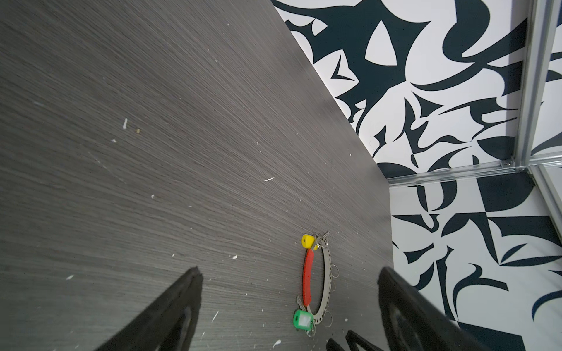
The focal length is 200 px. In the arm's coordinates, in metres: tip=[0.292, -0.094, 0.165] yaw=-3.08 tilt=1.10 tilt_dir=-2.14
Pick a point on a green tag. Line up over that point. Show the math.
Green tag: pixel (303, 318)
Going straight down, the gripper lands at: (163, 262)
Gap right in the picture: about 0.215 m
Gap up in the picture: about -0.091 m
Picture right, in the arm's axes = (cos(yaw), sin(yaw)) = (cos(-3.08), sin(-3.08)) = (-0.998, -0.062)
Picture up, in the arm's axes = (-sin(yaw), cos(yaw)) = (0.062, -0.998)
Move = gap right * picture right + gap up * picture up = 0.215 * (-0.998, -0.062) + (-0.091) * (0.062, -0.998) = (-0.220, 0.077) m
New position = tip + move = (0.292, -0.094) + (-0.220, 0.077) = (0.072, -0.017) m
Distance to move = sqrt((-0.220)^2 + 0.077^2) = 0.233 m
Lined up to begin with (within 0.02 m)? 0.233 >= 0.02, so no
